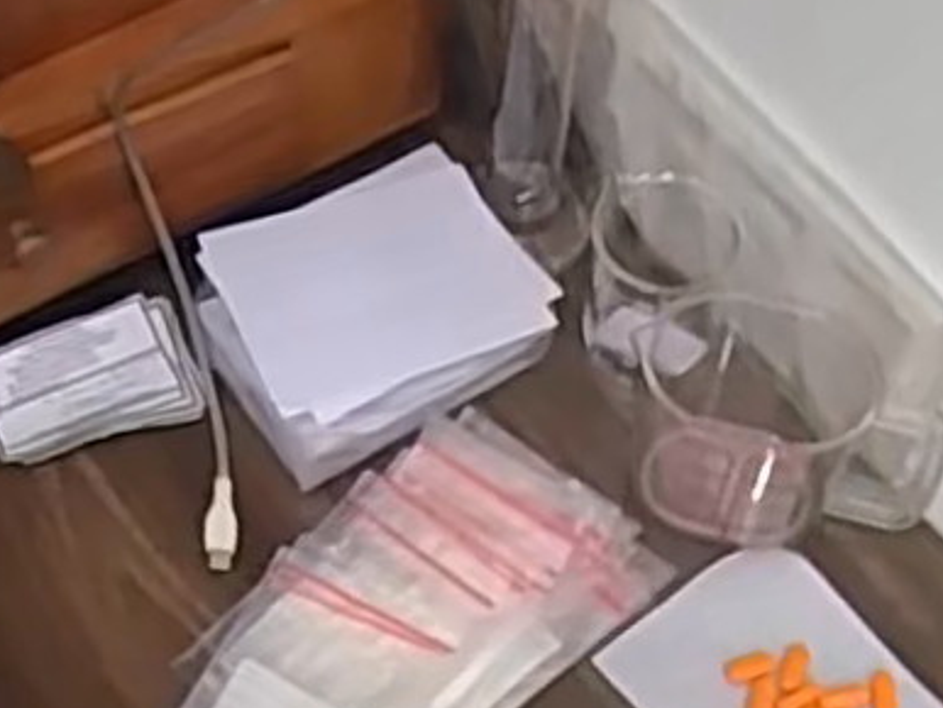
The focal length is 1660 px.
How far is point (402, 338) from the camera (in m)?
0.613
